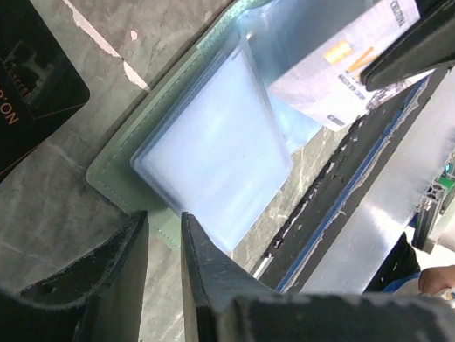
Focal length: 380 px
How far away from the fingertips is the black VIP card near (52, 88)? Approximately 7.1 centimetres
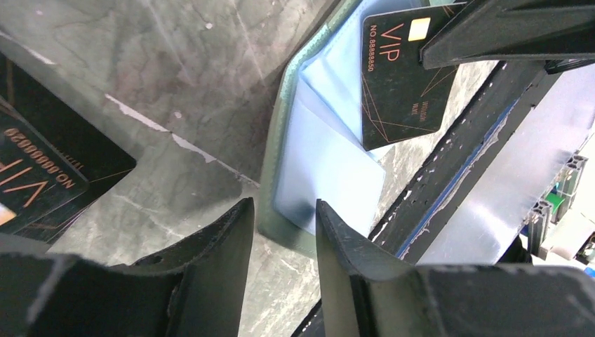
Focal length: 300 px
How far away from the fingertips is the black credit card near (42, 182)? Approximately 9.4 centimetres
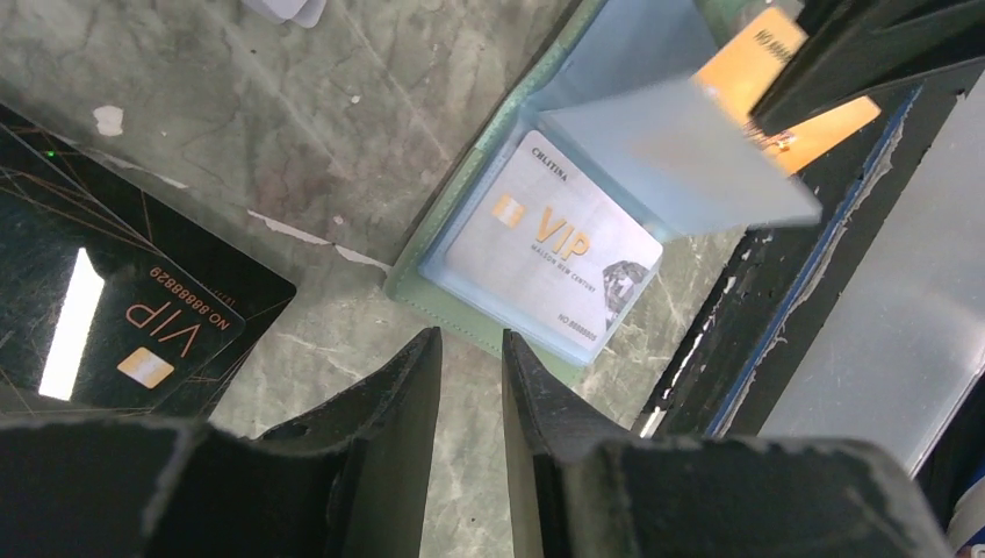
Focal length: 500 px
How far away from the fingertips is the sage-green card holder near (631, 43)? Approximately 11.6 centimetres
